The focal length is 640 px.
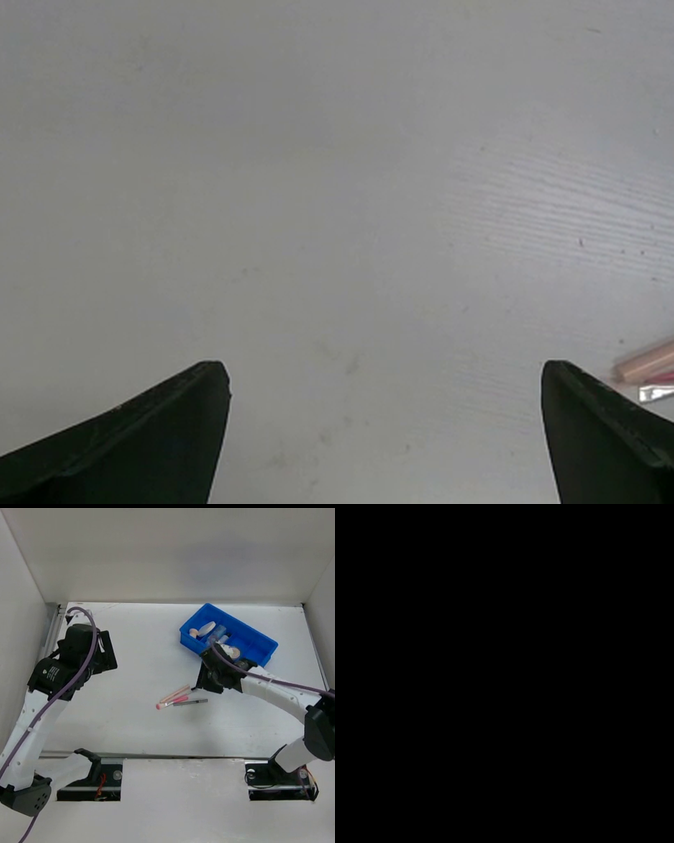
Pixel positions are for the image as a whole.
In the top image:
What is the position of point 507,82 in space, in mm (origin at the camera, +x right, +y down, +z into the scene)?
(116, -115, 437)

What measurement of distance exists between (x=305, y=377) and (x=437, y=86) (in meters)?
0.215

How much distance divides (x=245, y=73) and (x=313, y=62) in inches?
1.82

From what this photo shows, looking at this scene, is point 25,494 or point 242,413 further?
point 242,413

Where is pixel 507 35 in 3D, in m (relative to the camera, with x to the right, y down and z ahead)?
(0.117, -0.148, 0.440)

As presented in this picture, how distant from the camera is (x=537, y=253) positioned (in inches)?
16.77

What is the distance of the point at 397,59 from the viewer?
17.38 inches

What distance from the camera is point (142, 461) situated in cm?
10.3

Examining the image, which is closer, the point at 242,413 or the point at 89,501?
the point at 89,501

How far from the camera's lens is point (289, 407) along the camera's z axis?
16.70 inches

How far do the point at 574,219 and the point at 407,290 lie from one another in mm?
124

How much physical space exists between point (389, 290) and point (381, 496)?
0.138m

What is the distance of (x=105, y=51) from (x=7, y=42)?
0.063 meters

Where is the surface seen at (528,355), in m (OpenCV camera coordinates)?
(0.130, 0.070, 0.420)

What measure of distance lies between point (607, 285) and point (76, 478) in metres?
0.402

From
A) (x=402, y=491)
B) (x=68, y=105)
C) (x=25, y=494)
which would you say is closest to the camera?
(x=25, y=494)

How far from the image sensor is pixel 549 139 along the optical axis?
1.418ft

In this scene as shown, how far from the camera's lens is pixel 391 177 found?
435 mm

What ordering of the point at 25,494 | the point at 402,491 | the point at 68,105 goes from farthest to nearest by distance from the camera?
the point at 68,105 → the point at 402,491 → the point at 25,494

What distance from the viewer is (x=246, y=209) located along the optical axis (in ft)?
1.435

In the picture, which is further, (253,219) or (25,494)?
(253,219)

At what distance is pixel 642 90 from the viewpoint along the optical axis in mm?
432

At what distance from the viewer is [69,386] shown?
0.432 m
